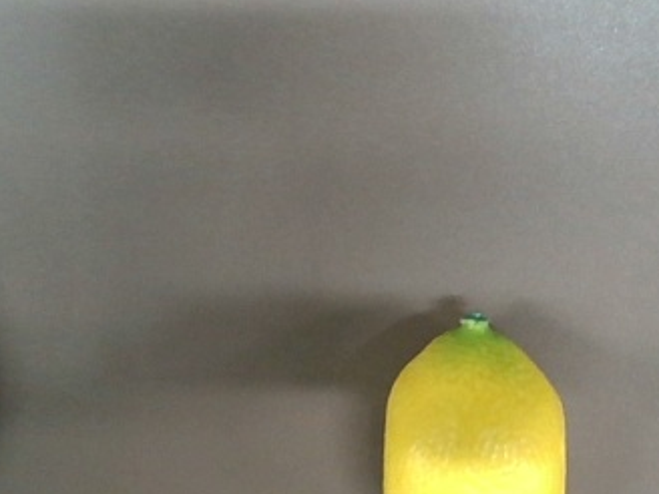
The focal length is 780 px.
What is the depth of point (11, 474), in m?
0.300
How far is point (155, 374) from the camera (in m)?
0.282
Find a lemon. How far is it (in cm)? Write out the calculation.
Pixel: (473, 466)
Endpoints: (384, 452), (563, 452)
Apparent size = 563 − 384 = 179 px
Actual size ≈ 5.3 cm
Depth = focal length × actual size / apparent size = 780 × 5.3 / 179 = 23.1 cm
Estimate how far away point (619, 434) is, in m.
0.279
